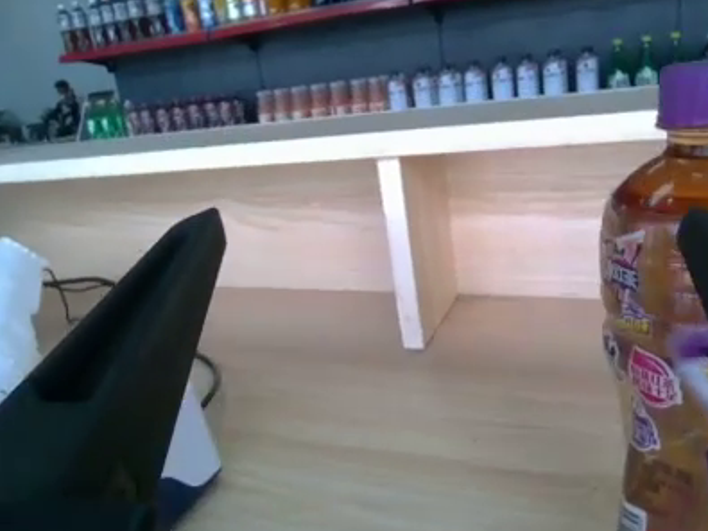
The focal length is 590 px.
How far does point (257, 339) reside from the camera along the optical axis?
0.51 metres

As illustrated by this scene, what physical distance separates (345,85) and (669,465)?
6.381 ft

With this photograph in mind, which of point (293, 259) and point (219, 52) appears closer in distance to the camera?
point (293, 259)

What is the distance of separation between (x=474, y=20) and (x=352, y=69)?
1.579 ft

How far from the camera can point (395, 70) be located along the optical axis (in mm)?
2058

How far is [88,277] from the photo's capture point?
74.9cm

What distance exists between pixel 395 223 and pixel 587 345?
0.520 feet

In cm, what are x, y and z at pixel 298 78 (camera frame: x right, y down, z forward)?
(-20.7, -70.7, 222.6)

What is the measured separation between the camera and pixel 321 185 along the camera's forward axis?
1.749ft

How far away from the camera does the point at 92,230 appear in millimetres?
712

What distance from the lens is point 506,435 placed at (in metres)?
0.33

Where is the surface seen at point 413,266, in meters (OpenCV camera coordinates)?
(0.043, 0.001, 0.416)

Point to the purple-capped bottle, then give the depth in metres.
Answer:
[655,307], 0.154 metres

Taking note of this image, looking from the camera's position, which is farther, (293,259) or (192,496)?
(293,259)

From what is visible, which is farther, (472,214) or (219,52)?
(219,52)

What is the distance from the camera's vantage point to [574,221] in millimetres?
434

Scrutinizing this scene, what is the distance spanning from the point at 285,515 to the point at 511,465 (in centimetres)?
12.1

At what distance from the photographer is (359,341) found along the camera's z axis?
1.527 feet
